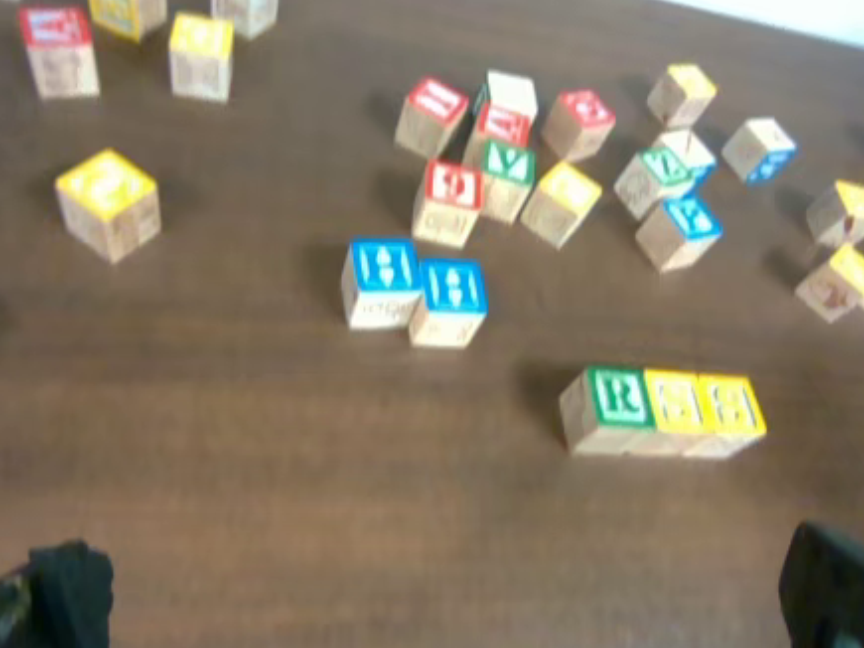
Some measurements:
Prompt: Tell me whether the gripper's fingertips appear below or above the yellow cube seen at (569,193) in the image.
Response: Below

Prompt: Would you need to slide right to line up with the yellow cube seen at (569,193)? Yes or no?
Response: Yes

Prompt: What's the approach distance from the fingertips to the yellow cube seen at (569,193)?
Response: 0.297 metres

